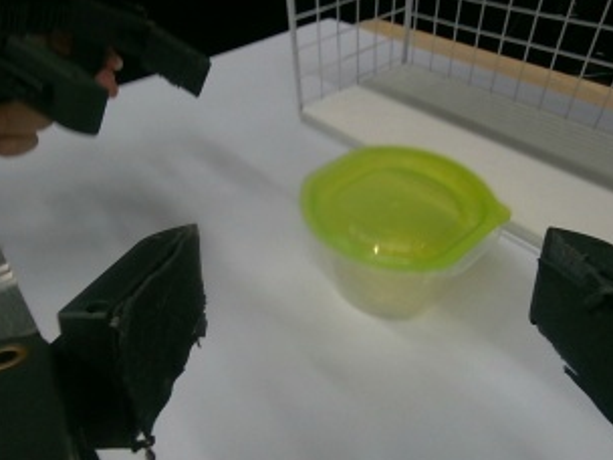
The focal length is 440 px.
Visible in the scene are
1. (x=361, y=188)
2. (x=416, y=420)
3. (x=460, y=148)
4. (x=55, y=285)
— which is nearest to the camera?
(x=416, y=420)

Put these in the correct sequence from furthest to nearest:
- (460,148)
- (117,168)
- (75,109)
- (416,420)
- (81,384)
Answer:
(117,168)
(460,148)
(416,420)
(75,109)
(81,384)

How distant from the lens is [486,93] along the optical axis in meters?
0.42

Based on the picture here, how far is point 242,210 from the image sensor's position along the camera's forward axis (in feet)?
1.12

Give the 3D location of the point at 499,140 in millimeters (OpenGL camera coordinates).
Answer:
(162, 75, -361)

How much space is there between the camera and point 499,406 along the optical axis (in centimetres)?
21.3

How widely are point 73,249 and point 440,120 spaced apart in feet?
1.04

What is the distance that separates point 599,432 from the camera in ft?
0.65

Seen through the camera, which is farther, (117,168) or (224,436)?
(117,168)

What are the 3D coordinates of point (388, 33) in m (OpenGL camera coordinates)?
(0.116, 0.279, -0.617)

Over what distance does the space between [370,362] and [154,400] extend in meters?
0.18

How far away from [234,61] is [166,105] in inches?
4.93

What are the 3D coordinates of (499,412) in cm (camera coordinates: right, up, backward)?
(9.5, -9.0, -21.1)

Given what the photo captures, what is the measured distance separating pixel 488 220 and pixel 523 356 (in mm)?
77

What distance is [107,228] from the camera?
33.5 centimetres

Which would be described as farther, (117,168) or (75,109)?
(117,168)

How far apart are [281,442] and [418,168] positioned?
0.563ft

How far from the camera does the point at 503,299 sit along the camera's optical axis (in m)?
0.26

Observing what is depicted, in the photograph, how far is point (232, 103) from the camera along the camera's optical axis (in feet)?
1.56

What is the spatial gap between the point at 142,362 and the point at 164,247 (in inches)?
0.84

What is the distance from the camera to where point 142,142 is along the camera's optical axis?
427mm

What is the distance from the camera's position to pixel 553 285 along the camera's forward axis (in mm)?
86

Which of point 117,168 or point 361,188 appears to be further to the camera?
point 117,168
